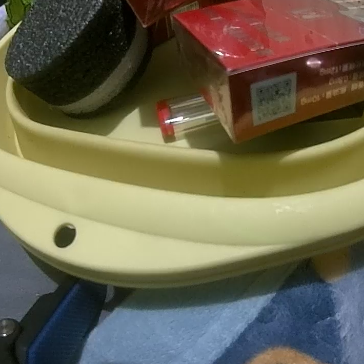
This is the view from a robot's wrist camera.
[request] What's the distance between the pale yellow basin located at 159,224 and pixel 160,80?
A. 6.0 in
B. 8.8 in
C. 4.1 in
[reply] C.
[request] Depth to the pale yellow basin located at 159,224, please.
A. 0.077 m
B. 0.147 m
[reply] A.
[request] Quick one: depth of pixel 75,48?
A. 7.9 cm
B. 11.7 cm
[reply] B.
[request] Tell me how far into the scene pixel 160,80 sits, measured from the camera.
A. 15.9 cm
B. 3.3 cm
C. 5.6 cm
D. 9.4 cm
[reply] A.
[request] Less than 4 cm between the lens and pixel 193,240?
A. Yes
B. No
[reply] B.
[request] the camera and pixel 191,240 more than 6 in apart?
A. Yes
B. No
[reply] B.
